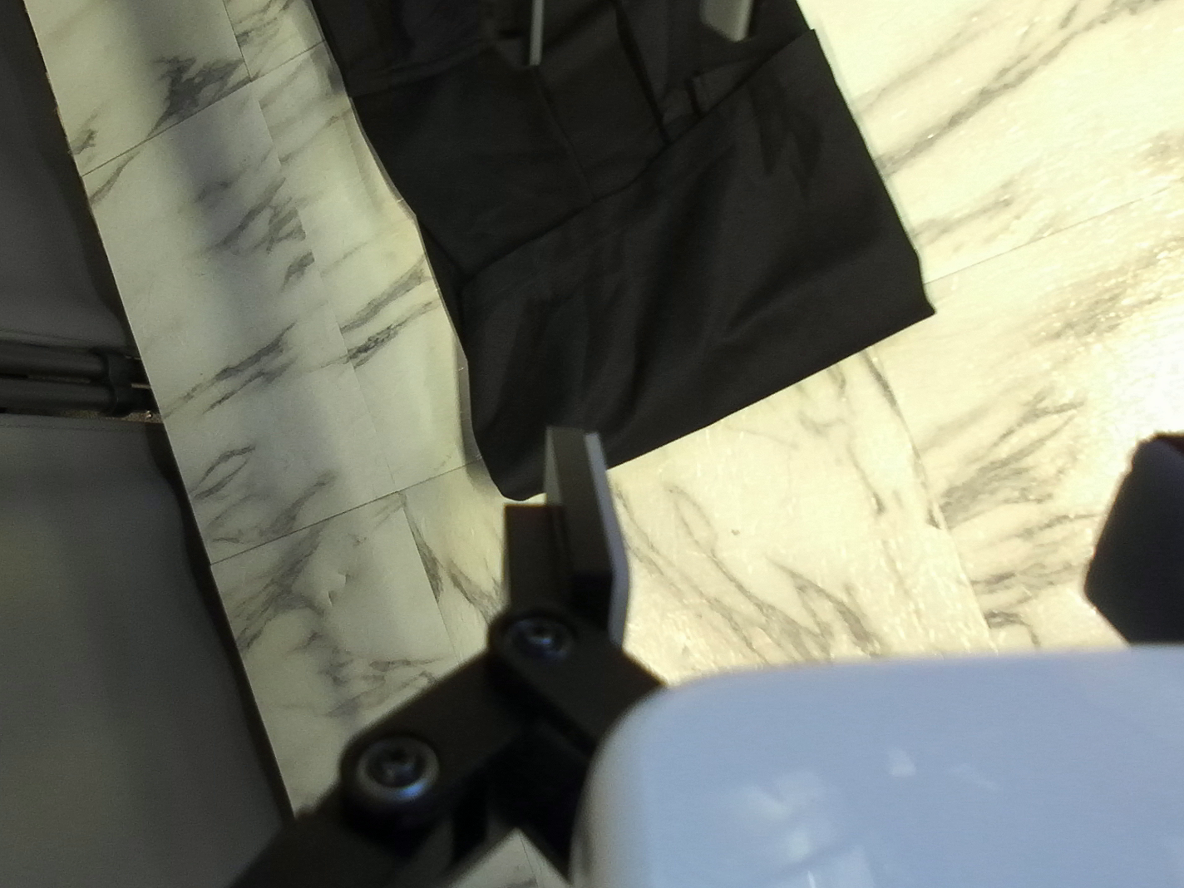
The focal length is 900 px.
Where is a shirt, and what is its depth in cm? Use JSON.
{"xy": [701, 268], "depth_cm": 52.3}
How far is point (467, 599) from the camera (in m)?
0.59
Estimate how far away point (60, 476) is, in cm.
58.0
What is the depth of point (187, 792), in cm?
57.3
